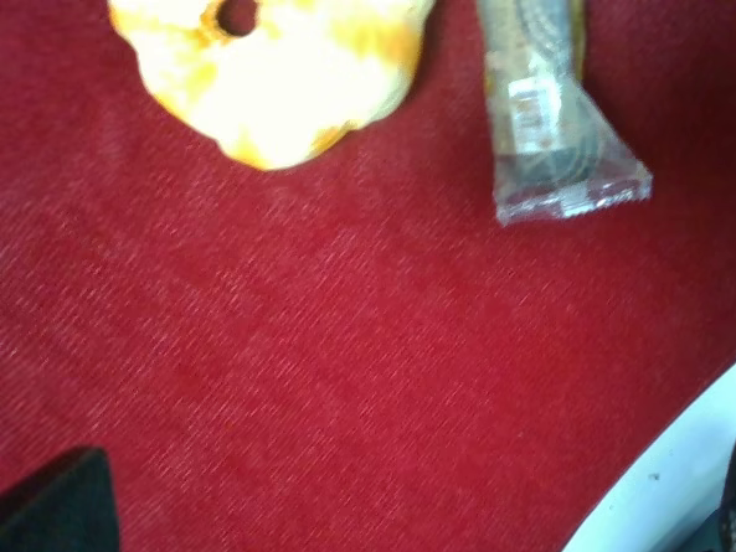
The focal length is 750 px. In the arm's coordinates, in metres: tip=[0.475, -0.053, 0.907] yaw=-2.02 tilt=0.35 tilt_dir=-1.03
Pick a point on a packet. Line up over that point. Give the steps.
Packet: at (564, 166)
Spot straight below the gripper: (322, 331)
Offset right in the picture ≈ 0.083 m
Offset up in the picture ≈ 0.060 m
Picture right, in the arm's axes = (cos(yaw), sin(yaw)) = (cos(-2.02), sin(-2.02)) = (-0.434, -0.901)
Picture up, in the arm's axes = (-sin(yaw), cos(yaw)) = (0.901, -0.434)
Move = offset right × picture right + offset up × picture up = 0.083 × (-0.434, -0.901) + 0.060 × (0.901, -0.434) = (0.018, -0.101) m
Target = tip + move = (0.475, -0.053) + (0.018, -0.101) = (0.493, -0.154) m
Distance to move = √(0.018² + (-0.101)²) = 0.103 m
Already lined up (within 0.02 m)? 0.103 ≥ 0.02, so no
